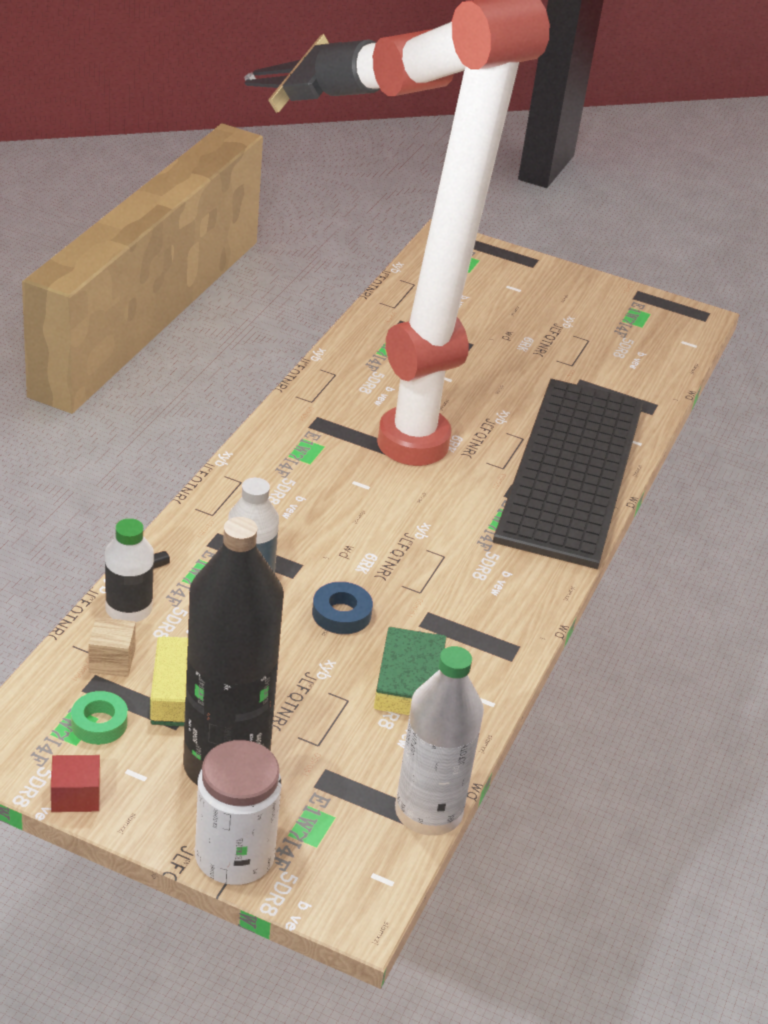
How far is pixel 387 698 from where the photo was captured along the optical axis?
1.763 meters

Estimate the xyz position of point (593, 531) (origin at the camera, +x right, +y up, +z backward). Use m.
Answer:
(0.253, -0.024, -2.022)

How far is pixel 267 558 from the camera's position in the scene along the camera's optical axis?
6.096 feet

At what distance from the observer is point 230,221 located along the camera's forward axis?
3545 millimetres

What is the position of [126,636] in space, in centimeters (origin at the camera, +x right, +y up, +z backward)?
(-27.2, -13.1, -176.6)

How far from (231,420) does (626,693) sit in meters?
0.957

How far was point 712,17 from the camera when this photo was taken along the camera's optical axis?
438.8 centimetres

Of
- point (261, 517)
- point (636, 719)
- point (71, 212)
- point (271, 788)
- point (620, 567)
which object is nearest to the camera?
point (271, 788)

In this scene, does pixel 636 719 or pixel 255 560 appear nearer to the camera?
pixel 255 560

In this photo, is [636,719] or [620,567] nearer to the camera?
[636,719]

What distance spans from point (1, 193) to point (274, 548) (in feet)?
7.194

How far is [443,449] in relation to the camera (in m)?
2.116

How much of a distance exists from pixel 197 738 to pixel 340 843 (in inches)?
6.83

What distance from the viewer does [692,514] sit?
10.245ft

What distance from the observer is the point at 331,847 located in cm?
162.9

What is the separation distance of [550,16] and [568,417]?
190.0 cm

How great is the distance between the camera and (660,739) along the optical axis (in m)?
2.663
